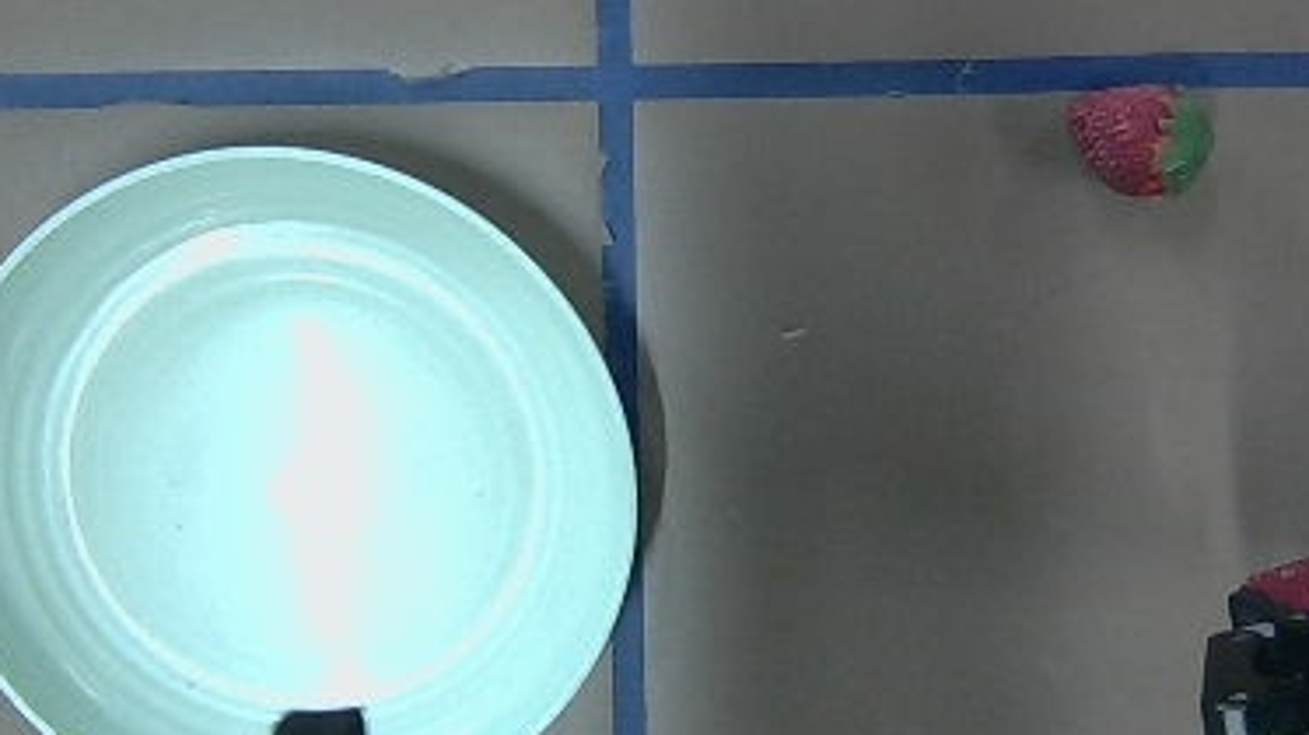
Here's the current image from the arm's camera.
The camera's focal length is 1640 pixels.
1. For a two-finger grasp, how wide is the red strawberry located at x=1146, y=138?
approx. 1.4 inches
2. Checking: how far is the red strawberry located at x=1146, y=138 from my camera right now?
approx. 17.2 inches
